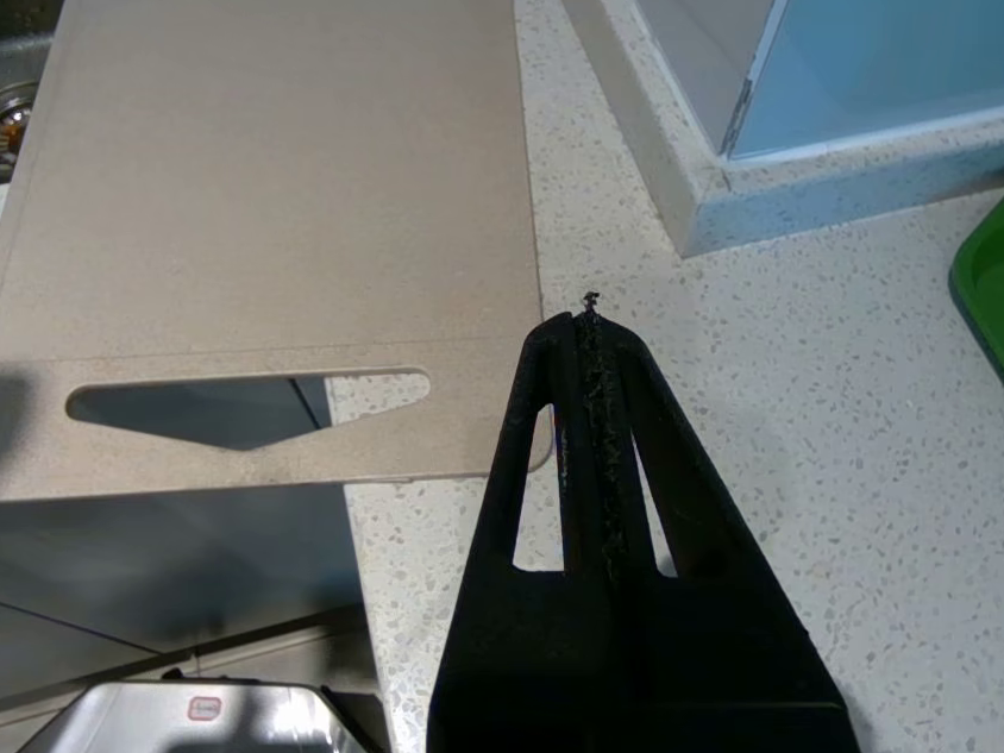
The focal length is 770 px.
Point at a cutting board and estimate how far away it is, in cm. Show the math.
Position in the image: (269, 196)
Opposite edges: (1, 220), (532, 220)
Size in the image = 532 - 1 = 531 px
Real size: about 25.7 cm
Distance = focal length * real size / size in the image = 770 * 25.7 / 531 = 37.3 cm
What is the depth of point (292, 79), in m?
0.41
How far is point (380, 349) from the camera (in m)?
0.34
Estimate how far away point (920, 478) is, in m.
0.32
